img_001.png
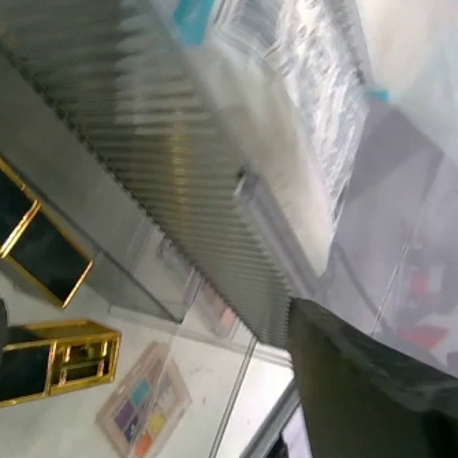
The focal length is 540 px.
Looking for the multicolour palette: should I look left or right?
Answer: left
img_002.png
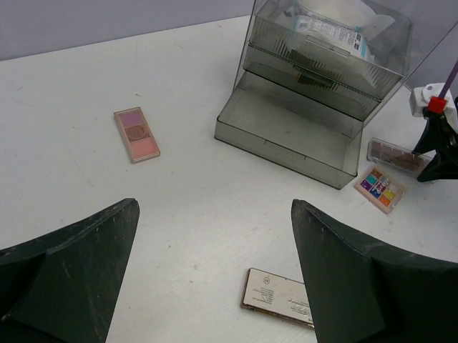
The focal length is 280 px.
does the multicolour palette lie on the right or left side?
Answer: right
